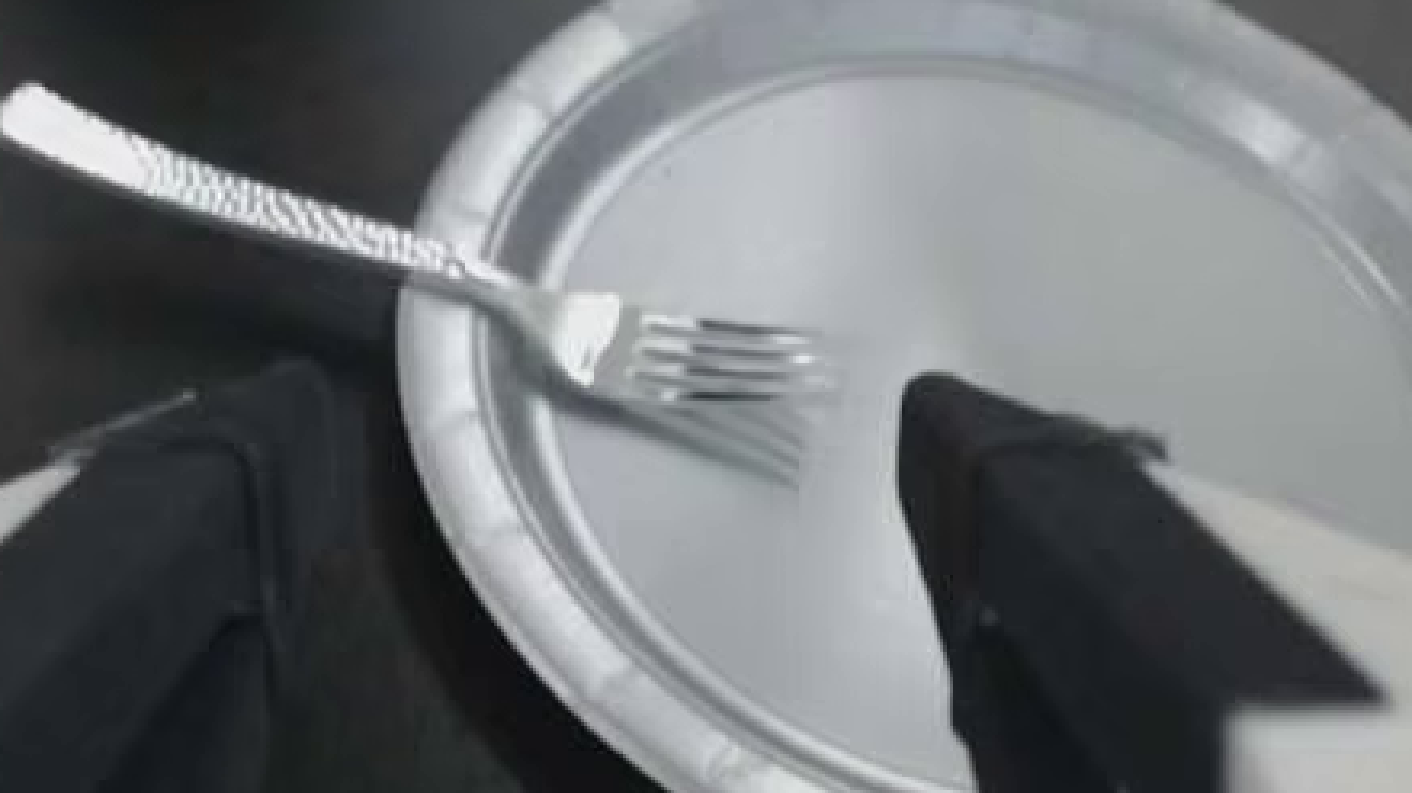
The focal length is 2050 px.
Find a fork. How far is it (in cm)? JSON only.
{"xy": [665, 364], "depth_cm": 43.2}
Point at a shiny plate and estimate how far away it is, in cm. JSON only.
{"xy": [1022, 168], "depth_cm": 48.6}
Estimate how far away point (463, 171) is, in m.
0.44
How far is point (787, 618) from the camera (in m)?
0.40
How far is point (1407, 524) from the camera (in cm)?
43.4
